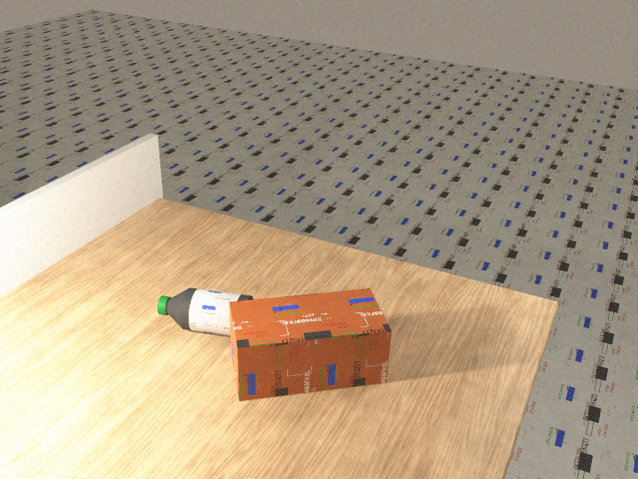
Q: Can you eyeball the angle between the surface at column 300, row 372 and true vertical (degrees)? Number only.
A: 0
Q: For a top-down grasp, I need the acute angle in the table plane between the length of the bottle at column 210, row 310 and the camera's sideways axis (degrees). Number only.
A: 10
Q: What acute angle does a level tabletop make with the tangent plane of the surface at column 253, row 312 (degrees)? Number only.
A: 0
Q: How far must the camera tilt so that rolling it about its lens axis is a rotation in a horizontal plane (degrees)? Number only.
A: 61
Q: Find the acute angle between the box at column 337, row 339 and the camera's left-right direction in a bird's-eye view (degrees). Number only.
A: 12
